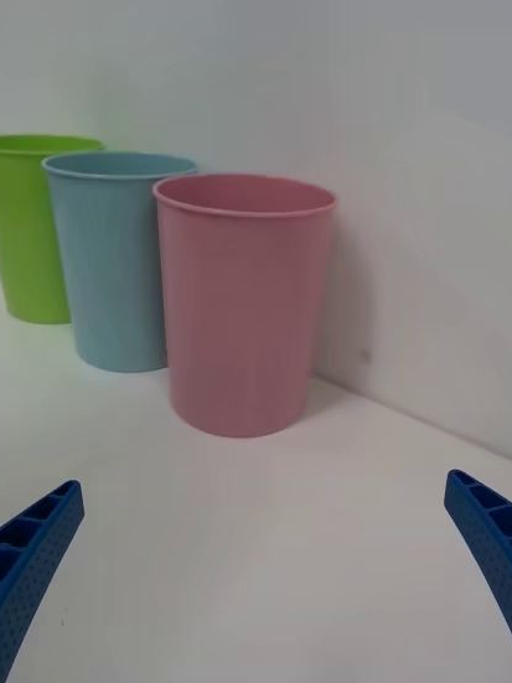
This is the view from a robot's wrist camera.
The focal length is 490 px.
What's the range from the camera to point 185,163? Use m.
approx. 0.562 m
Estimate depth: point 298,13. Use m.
approx. 0.449 m
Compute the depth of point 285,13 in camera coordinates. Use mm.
approx. 455 mm
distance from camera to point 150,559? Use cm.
approx. 35.0 cm
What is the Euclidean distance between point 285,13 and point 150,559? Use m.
approx. 0.488 m
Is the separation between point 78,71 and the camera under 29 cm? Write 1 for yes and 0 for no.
0
